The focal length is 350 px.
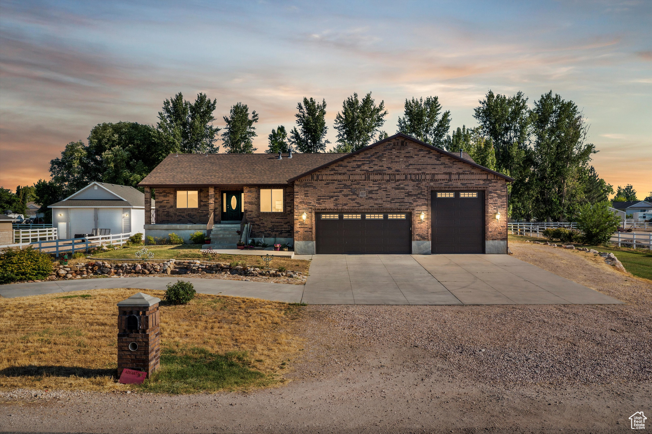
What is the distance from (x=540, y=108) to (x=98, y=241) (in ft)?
187

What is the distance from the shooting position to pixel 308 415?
527 cm

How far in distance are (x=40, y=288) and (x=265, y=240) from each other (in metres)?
13.3

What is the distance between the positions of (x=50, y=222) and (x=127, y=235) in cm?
2853

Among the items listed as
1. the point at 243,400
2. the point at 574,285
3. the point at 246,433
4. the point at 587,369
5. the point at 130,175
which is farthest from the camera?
the point at 130,175

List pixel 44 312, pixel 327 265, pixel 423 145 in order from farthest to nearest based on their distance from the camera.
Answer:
1. pixel 423 145
2. pixel 327 265
3. pixel 44 312

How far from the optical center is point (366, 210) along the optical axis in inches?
899

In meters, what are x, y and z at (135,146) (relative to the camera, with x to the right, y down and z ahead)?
(-26.74, -9.90, 49.03)

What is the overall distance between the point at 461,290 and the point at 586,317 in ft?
13.4

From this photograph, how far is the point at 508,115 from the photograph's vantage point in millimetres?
54125

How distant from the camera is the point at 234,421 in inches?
200

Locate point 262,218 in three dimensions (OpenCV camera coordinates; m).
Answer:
(-4.62, 0.13, 25.56)

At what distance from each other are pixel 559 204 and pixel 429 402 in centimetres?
5412

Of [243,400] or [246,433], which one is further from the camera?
[243,400]

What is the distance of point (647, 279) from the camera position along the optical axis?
16.3 meters

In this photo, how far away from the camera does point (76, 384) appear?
238 inches

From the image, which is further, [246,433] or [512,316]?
[512,316]

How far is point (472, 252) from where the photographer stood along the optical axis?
74.7 ft

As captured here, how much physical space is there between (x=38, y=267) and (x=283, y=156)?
1939cm

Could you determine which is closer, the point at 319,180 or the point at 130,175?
the point at 319,180

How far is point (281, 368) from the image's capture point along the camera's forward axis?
693 cm

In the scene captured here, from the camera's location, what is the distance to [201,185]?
26000 millimetres

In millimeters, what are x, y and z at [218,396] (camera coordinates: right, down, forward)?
(-1780, 2968, 5770)
